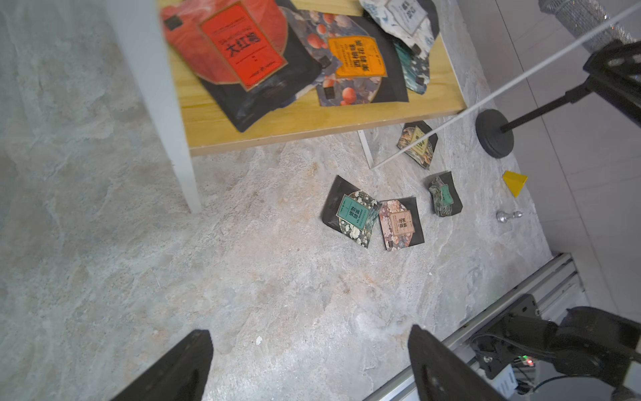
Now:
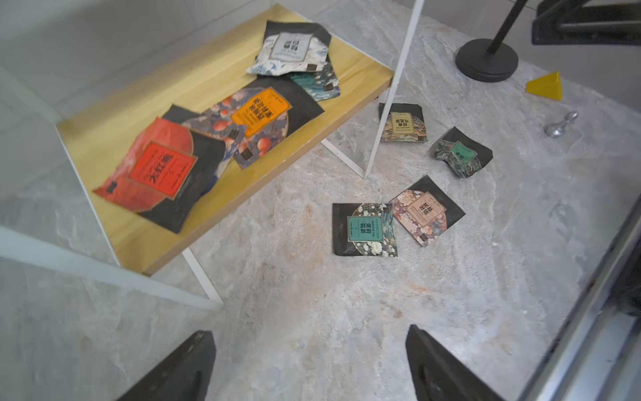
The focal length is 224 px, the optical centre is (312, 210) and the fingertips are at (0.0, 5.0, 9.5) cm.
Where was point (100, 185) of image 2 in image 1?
[158, 8]
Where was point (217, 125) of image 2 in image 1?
[312, 39]
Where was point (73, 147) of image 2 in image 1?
out of view
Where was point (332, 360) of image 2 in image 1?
[283, 303]
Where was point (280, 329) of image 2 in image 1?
[248, 259]
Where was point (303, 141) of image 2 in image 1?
[381, 116]
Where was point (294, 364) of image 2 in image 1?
[250, 293]
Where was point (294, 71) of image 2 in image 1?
[400, 40]
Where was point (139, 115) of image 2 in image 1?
out of view
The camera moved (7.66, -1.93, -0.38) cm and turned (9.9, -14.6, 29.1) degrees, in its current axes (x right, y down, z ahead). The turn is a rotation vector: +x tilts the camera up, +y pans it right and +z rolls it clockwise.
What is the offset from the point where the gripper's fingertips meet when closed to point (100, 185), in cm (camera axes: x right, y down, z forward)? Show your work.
Same point in image 1: (158, 8)
Lens distortion: small
Without the rotation = (158, 8) rotated by (-9.9, 14.6, -29.1) degrees = (189, 152)
Parallax in x = 189 - 100 = 89 px
Pixels from centre = 189 - 312 = -123 px
Depth = (focal length × move right - pixels from centre × move ahead) / parallax = (224 × 7.66 - (-123) × (-0.38)) / 89 = (1715.84 - 46.74) / 89 = 1669.1 / 89 = 18.8 cm
Right of the camera = (x - centre x) × depth / focal length = (100 - 312) × 18.8 / 224 = -17.8 cm
Down from the camera = (y - centre y) × depth / focal length = (185 - 210) × 18.8 / 224 = -2.1 cm
From the fingertips = (right, down, depth) - fingertips = (-17.8, -2.1, 18.8) - (0.0, 5.0, 9.5) = (-17.8, -7.1, 9.3) cm
Between the fingers? no
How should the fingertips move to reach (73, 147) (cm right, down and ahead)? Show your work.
Same point in image 1: out of view, so can't triangulate
Estimated depth ≈ 20.2 cm
Right of the camera ≈ -21.5 cm
Down from the camera ≈ -5.4 cm
From the fingertips = (right, down, depth) - fingertips = (-21.5, -5.4, 20.2) - (0.0, 5.0, 9.5) = (-21.5, -10.4, 10.7) cm
Between the fingers? no
